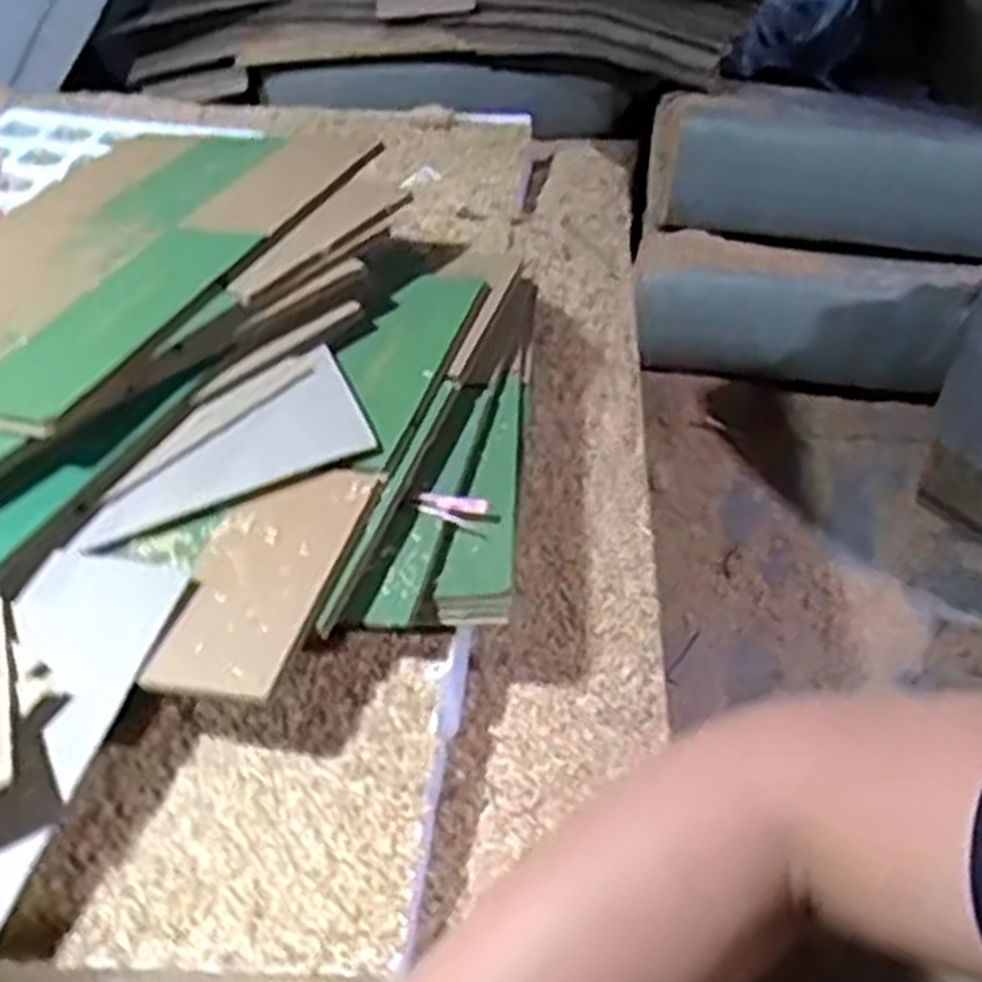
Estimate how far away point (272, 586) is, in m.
0.630
